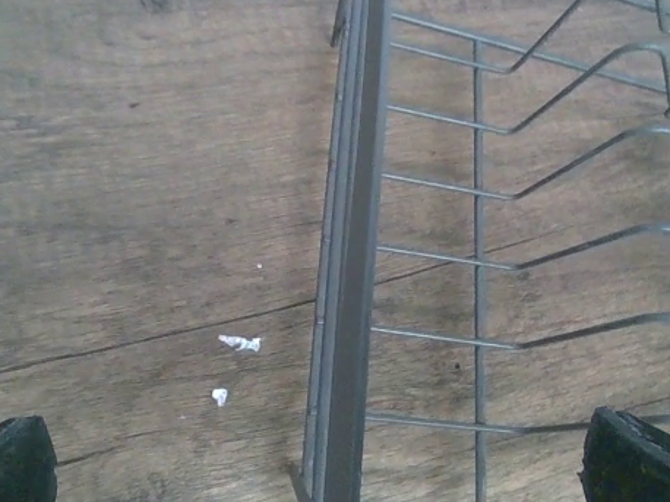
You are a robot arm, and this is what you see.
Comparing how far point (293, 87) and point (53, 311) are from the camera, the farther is point (293, 87).
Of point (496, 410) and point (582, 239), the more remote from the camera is point (582, 239).
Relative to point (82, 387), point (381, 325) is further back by four centimetres.
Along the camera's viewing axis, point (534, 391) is twenty-three centimetres out.
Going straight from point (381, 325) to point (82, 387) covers eleven centimetres.
